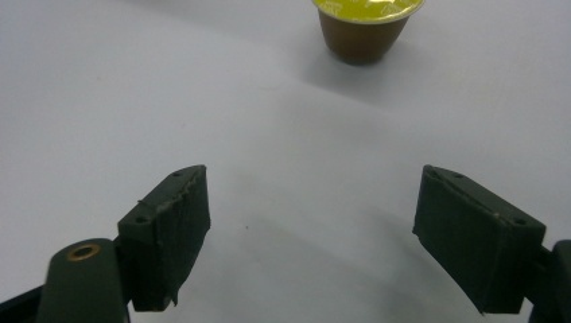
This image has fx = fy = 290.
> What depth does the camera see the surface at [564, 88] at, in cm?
14.7 centimetres
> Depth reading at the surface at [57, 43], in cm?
19.0 centimetres
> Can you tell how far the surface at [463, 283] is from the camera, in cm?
7.4 centimetres
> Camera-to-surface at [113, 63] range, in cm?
17.7 centimetres
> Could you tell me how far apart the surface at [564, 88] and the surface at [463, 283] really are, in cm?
13.8 centimetres
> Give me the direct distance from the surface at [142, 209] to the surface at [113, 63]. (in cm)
14.9 centimetres
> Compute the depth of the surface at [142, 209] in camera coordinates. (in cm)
6.7 centimetres
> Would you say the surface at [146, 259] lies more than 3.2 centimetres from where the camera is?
Yes
